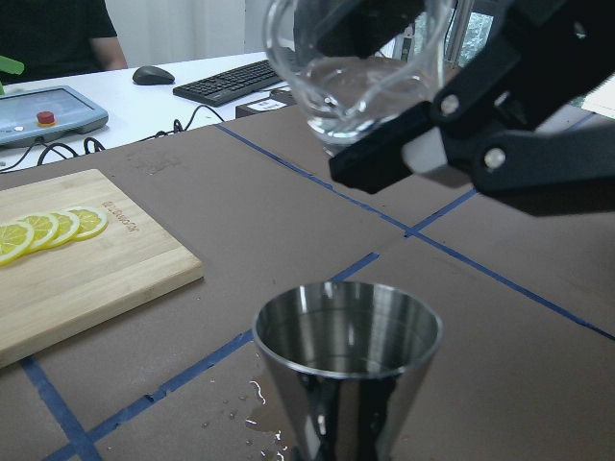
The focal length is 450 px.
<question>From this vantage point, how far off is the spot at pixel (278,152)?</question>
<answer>Approx. 688 mm</answer>
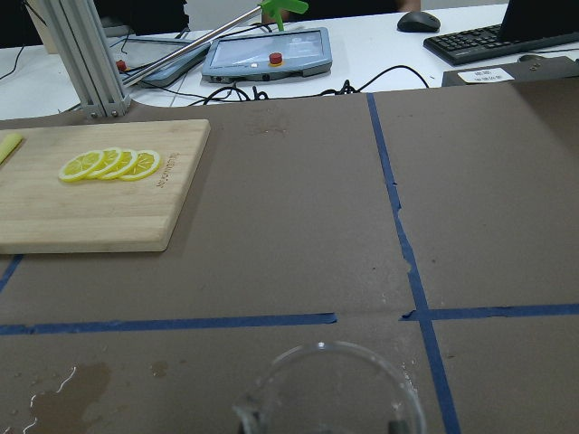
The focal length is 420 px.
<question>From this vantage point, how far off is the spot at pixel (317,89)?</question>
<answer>Approx. 883 mm</answer>
